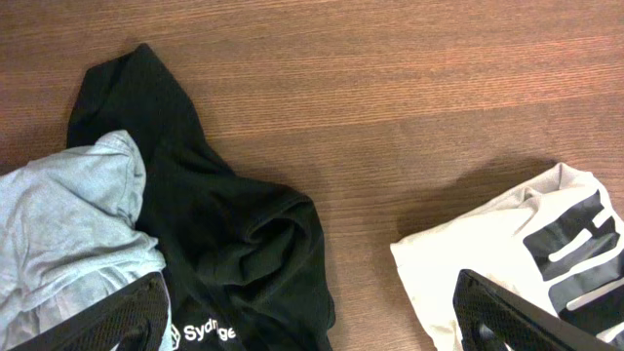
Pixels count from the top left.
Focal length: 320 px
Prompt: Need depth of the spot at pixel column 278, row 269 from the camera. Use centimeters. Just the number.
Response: 25

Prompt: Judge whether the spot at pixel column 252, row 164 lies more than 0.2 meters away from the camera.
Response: yes

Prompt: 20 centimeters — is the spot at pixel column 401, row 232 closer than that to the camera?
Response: no

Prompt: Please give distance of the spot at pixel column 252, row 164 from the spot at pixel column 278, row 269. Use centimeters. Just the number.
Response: 10

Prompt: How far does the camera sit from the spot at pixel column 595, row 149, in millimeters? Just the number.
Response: 310

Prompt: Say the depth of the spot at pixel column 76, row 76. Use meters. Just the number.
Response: 0.28

